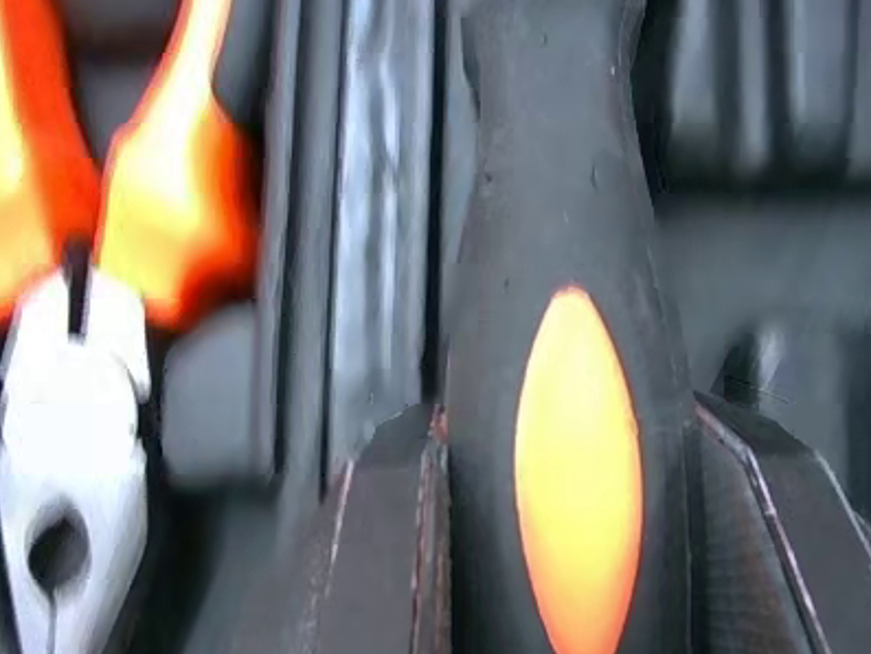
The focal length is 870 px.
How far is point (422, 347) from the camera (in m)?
0.11
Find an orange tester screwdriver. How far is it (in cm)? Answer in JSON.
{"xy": [165, 220], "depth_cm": 11.2}
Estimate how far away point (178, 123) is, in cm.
11.3
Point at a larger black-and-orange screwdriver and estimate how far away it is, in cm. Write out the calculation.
Pixel: (569, 402)
Opposite edges: (451, 342), (681, 337)
Apparent size = √((681 − 451)² + (342 − 337)²) = 230 px
Physical size ≈ 2.2 cm
Depth = focal length × physical size ÷ apparent size = 870 × 2.2 ÷ 230 = 8.3 cm
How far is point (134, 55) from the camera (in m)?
0.13
